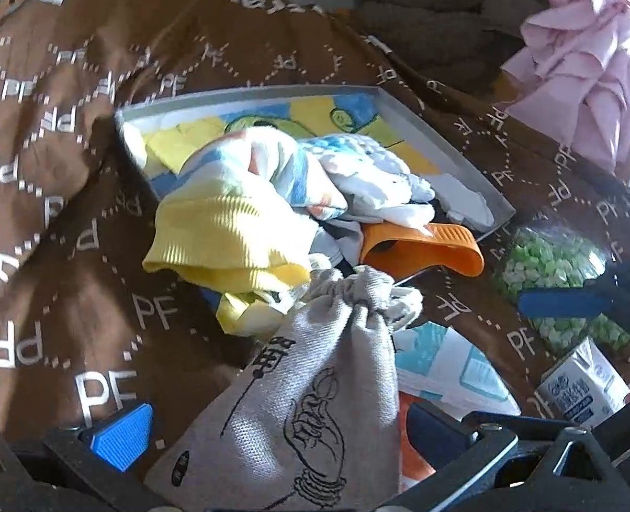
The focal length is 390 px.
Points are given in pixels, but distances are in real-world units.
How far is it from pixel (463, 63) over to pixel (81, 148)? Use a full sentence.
A straight line from pixel (463, 63) to pixel (81, 148) would be 25.3 in long.
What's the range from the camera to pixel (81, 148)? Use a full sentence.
The camera depth at pixel (81, 148) is 10.4 in.
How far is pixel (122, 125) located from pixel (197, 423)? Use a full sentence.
The 3D distance between pixel (122, 125) and pixel (197, 423) comes to 10.0 in.
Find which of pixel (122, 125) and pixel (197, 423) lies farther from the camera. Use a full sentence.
Of pixel (122, 125) and pixel (197, 423), the more distant from the viewpoint is pixel (122, 125).
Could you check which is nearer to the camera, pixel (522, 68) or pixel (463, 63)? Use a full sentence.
Of pixel (522, 68) and pixel (463, 63), the one in front from the camera's view is pixel (522, 68).
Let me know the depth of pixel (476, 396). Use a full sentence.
The distance between the lens and pixel (476, 396) is 6.3 in.
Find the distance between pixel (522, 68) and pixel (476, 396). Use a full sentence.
The vector from pixel (522, 68) to pixel (476, 396) has a length of 23.2 in.
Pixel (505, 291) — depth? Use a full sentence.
From the lens, pixel (505, 291) is about 13.0 in away.
